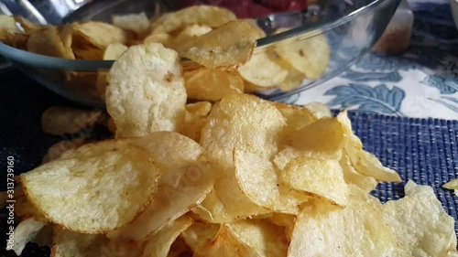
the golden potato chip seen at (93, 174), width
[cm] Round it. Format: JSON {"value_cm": 4}
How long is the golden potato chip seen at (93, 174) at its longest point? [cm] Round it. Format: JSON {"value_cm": 5}
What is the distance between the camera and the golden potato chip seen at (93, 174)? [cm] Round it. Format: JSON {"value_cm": 35}
